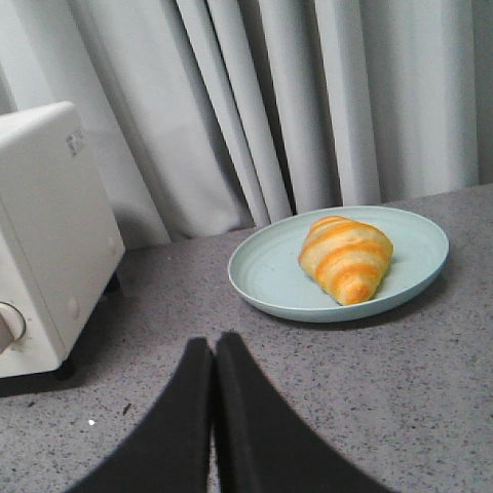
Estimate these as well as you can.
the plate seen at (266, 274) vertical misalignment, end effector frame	0.143m down.
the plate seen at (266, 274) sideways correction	0.055m to the right.
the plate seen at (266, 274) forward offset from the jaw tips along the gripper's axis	0.360m.
